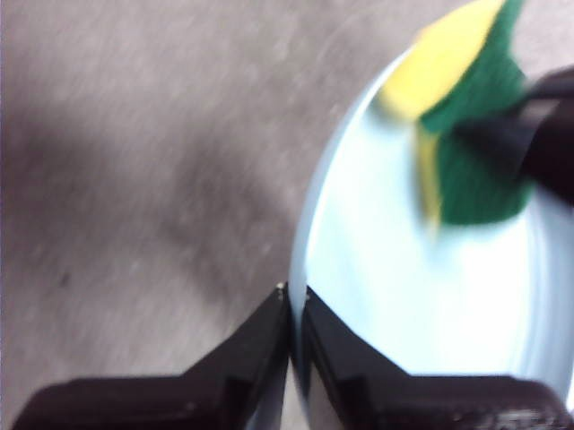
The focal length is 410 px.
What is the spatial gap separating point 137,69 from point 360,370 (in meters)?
0.253

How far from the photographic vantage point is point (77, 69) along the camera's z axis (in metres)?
0.247

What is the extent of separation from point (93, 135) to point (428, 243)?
195 millimetres

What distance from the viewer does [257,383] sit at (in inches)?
3.05

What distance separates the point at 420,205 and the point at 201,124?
0.165 metres

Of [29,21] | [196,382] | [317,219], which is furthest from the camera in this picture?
[29,21]

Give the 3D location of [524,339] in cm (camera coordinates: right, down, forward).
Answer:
(11.5, 6.2, 20.5)

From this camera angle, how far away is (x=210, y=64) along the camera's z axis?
296mm

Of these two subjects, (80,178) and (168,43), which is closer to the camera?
(80,178)

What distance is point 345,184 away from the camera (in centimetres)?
14.9

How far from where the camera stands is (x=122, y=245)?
228 mm

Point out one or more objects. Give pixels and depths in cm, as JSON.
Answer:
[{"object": "plate", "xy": [404, 279], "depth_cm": 16.8}, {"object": "cloth", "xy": [466, 114], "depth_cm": 17.6}]

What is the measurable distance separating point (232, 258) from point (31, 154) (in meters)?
0.125

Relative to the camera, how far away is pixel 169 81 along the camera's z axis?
10.83 inches

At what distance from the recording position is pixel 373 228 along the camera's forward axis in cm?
15.9

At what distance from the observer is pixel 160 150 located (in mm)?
255

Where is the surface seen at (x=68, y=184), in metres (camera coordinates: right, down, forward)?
(-0.124, -0.017, 0.225)
